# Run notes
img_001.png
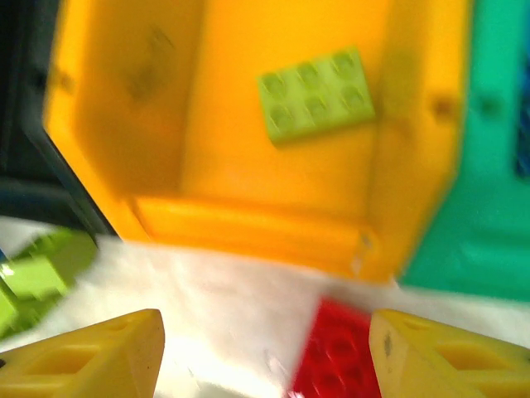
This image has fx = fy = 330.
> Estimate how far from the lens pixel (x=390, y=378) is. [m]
Estimated at 0.08 meters.
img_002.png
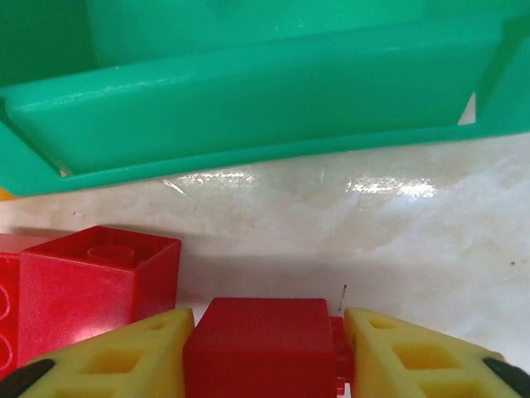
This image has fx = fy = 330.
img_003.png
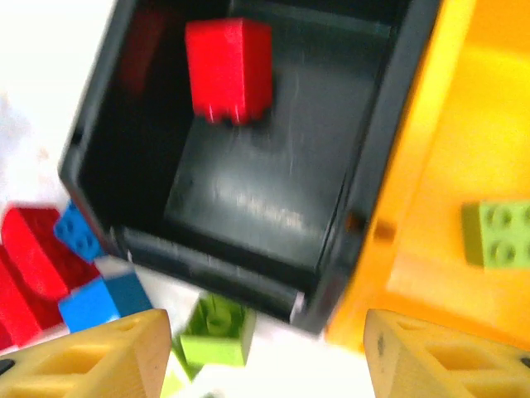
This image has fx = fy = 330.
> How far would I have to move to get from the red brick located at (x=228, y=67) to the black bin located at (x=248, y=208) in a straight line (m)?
Close to 0.08 meters.
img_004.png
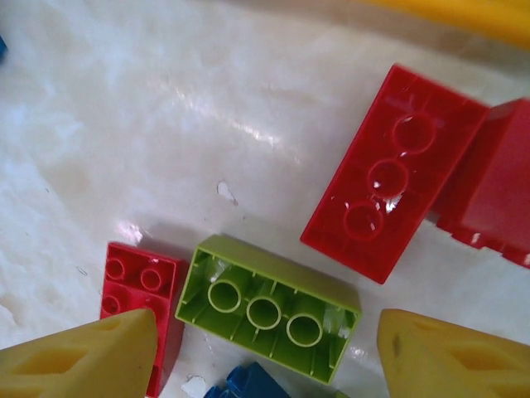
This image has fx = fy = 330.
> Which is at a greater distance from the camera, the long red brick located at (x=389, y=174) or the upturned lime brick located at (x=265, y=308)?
It's the upturned lime brick.
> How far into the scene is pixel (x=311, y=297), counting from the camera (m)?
About 0.13 meters.
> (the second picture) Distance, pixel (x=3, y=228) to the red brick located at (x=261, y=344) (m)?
About 0.11 meters.
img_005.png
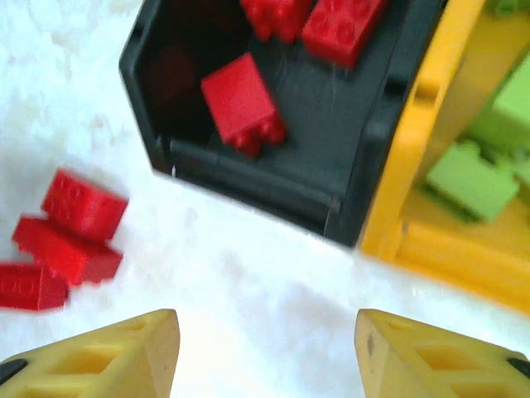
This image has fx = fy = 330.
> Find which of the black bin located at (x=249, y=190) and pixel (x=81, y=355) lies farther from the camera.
Looks like the black bin located at (x=249, y=190).
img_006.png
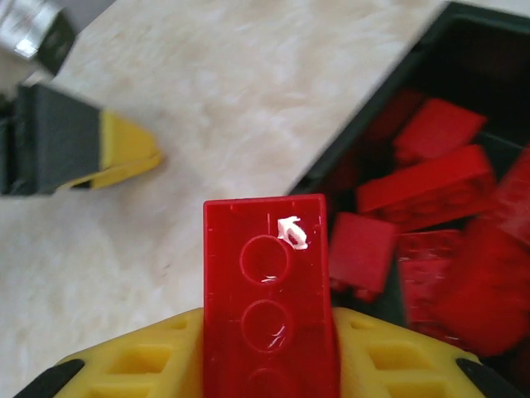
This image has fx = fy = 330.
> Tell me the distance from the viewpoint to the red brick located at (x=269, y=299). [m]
0.08 meters.
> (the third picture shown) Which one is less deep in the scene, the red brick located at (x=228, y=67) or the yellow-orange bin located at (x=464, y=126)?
The red brick, by the look of it.
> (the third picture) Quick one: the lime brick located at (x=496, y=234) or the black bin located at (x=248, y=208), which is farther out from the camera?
The black bin, by depth.
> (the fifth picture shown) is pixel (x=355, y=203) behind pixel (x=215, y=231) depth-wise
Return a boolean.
False
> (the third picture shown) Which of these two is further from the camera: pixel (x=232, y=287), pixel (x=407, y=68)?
Pixel (x=232, y=287) is further.
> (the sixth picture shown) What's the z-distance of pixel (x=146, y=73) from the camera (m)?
I'd estimate 0.36 meters.
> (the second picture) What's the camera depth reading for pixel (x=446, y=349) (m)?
Approximately 0.07 meters.
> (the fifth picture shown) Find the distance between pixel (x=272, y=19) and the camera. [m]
It's 0.18 meters away.
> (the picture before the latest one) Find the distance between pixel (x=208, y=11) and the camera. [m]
I'd say 0.17 meters.
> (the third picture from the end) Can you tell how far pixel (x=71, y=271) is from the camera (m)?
About 0.16 meters.
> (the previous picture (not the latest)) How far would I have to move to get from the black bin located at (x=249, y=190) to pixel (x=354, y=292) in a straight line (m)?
About 0.08 meters, straight-line.
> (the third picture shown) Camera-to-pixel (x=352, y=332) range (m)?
Around 0.14 meters.
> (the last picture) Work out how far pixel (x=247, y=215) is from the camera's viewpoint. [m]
That's 0.09 meters.
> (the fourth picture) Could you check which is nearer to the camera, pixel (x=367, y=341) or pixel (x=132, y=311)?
Pixel (x=132, y=311) is nearer the lens.
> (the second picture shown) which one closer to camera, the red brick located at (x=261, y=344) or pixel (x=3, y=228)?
The red brick located at (x=261, y=344) is in front.
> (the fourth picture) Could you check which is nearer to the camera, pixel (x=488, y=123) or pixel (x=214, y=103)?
Pixel (x=488, y=123), I think.
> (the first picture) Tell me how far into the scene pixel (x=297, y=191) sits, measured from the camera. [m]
Roughly 0.17 meters from the viewpoint.
